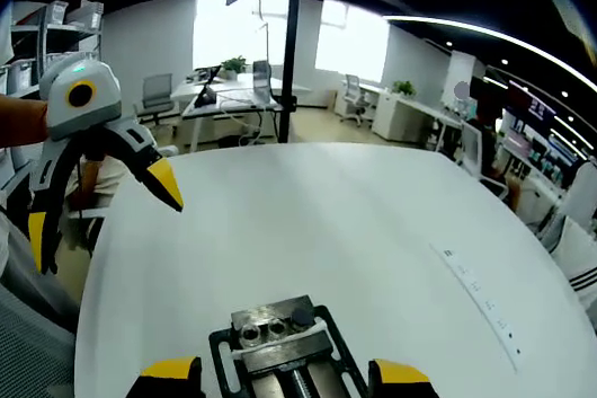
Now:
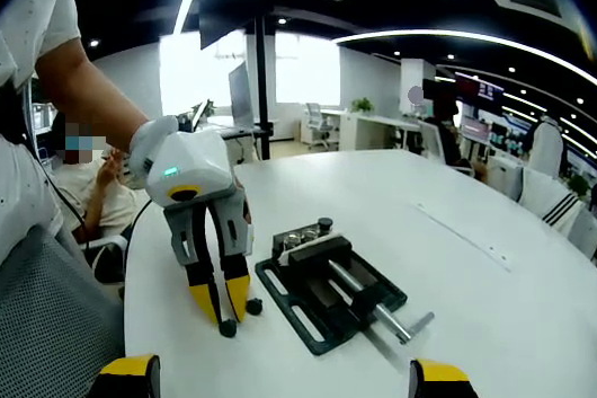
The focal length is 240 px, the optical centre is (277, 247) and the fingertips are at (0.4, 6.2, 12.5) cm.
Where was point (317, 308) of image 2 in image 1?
out of view
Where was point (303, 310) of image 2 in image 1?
out of view
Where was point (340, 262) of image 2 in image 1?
[309, 368]
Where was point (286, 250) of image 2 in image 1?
[241, 346]
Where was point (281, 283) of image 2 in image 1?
[234, 369]
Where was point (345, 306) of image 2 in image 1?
out of view
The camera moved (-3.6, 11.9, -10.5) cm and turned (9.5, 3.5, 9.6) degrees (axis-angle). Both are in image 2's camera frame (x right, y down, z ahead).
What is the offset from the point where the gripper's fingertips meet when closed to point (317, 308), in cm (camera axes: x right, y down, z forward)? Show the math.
In image 1: out of view, so can't triangulate
Estimated depth ≈ 24.7 cm
Right of the camera ≈ 4.3 cm
Down from the camera ≈ 6.5 cm
From the fingertips = (right, down, depth) − fingertips = (4.3, 6.5, 24.7) − (0.4, 6.2, 12.5) = (3.9, 0.3, 12.2) cm
Between the fingers? no
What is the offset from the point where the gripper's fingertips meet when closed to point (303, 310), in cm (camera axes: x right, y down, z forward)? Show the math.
In image 1: out of view, so can't triangulate
Estimated depth ≈ 26.1 cm
Right of the camera ≈ 3.0 cm
Down from the camera ≈ 7.1 cm
From the fingertips = (right, down, depth) − fingertips = (3.0, 7.1, 26.1) − (0.4, 6.2, 12.5) = (2.6, 0.9, 13.6) cm
Between the fingers? no
